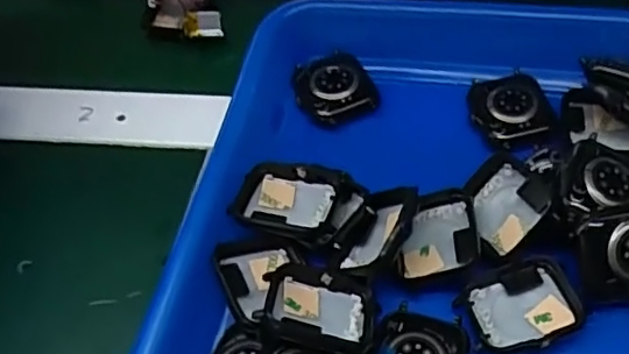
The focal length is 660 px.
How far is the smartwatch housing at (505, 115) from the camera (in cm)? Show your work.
Endpoints: (471, 122), (551, 104)
True size ~ 4.0 cm
Size in the image = sqrt((551 - 471)**2 + (122 - 104)**2) = 82 px
Distance = focal length * true size / size in the image = 660 * 4.0 / 82 = 32.2 cm
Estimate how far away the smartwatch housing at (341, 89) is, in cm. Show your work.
Endpoints: (297, 104), (368, 74)
True size ~ 3.9 cm
Size in the image = sqrt((368 - 297)**2 + (104 - 74)**2) = 77 px
Distance = focal length * true size / size in the image = 660 * 3.9 / 77 = 33.4 cm
